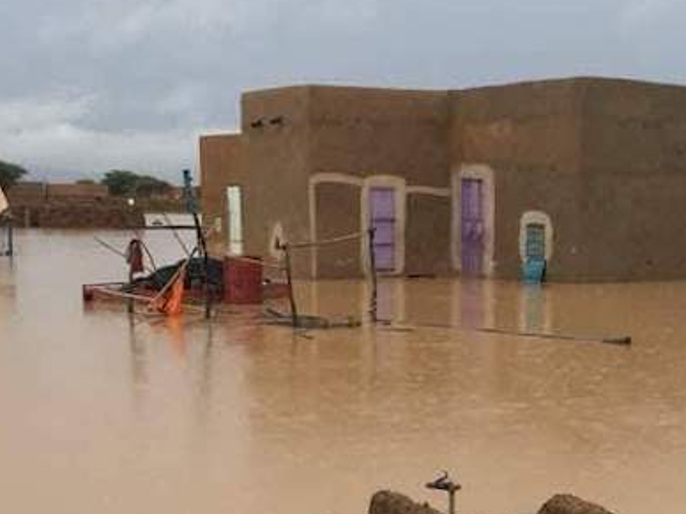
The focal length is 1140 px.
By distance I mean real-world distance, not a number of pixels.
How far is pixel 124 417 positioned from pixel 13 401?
1307 millimetres

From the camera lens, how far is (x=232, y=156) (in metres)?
36.9

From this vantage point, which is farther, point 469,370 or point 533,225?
point 533,225

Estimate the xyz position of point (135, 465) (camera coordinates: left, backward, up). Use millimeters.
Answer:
(1317, -7500, -1332)

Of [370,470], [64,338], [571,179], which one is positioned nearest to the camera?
[370,470]

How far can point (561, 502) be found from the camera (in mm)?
5884

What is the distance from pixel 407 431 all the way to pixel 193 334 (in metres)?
6.52

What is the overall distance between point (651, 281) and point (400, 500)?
725 inches

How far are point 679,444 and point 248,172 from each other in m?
20.0

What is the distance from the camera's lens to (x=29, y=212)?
6835cm

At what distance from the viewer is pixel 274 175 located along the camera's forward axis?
2543 cm

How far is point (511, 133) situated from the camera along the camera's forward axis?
2386 cm

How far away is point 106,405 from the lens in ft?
31.5

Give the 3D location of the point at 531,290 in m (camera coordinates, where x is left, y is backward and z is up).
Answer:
(-3.51, -21.09, -0.63)

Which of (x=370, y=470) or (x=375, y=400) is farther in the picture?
(x=375, y=400)

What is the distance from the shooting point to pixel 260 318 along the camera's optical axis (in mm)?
15994

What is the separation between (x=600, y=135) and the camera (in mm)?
22799

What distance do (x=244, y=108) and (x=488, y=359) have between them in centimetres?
1597

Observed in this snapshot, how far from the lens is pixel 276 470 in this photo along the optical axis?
7.29 meters

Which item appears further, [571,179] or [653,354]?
[571,179]

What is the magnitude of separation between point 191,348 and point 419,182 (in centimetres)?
1249

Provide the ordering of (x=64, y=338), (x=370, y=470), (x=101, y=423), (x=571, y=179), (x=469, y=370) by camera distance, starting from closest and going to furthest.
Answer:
(x=370, y=470) → (x=101, y=423) → (x=469, y=370) → (x=64, y=338) → (x=571, y=179)

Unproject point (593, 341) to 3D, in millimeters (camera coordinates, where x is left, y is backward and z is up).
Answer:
(-2936, -13211, -1001)
